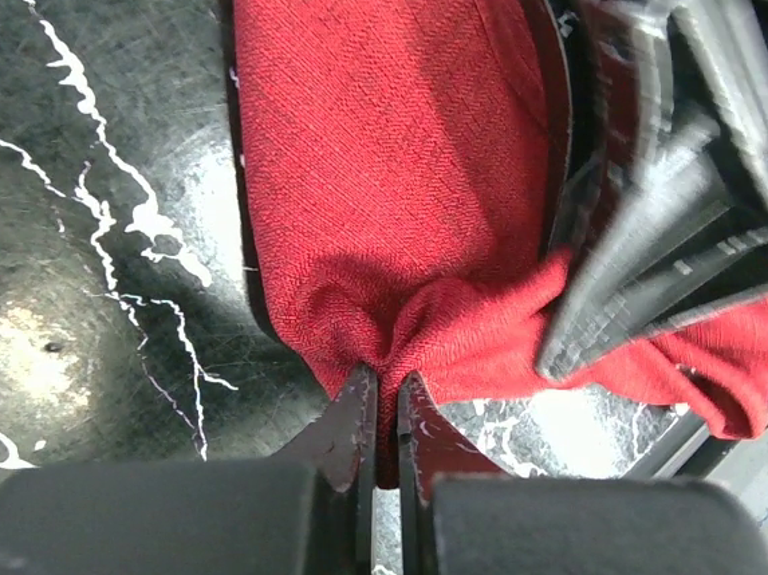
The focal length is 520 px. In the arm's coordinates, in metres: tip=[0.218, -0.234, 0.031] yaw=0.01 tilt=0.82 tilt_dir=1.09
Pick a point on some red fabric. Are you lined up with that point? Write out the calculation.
Red fabric: at (393, 111)
Spot straight below the gripper: (362, 361)
Error right in the image ~ 0.005 m
Error up in the image ~ 0.075 m
Image right, in the arm's axes = (cos(yaw), sin(yaw)) = (cos(0.01), sin(0.01)) = (1.000, 0.010)
Image up, in the arm's axes = (-sin(yaw), cos(yaw)) = (-0.010, 1.000)
Move = error right * image right + error up * image up = 0.005 * (1.000, 0.010) + 0.075 * (-0.010, 1.000) = (0.004, 0.075) m
Goal = tip + move = (0.218, -0.234) + (0.004, 0.075) = (0.222, -0.159) m
Distance to move = sqrt(0.004**2 + 0.075**2) = 0.075 m
Lined up (within 0.02 m)? 0.075 >= 0.02, so no
